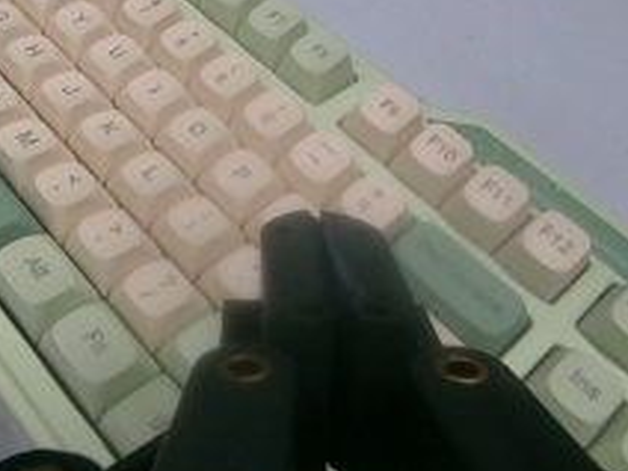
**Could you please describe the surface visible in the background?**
A plain, pale bluish-grey surface

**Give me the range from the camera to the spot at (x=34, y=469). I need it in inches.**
2.4 inches

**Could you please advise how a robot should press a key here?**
Gently, straight down, with closed fingertips

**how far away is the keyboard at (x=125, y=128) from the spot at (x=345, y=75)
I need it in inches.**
2.7 inches

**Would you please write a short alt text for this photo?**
A black gripper hovers over a keyboard with cream and green keys.

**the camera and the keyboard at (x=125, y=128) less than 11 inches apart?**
yes

